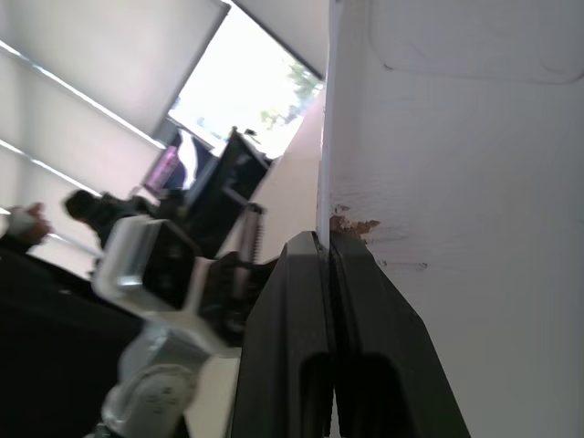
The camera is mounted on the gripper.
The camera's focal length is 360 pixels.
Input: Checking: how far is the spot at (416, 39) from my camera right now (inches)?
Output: 5.3
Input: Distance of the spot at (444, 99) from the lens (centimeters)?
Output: 12.9
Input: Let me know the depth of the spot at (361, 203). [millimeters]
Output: 114
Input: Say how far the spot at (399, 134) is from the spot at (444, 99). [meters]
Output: 0.025
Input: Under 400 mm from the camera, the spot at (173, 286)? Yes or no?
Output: Yes
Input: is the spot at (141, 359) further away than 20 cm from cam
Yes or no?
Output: Yes
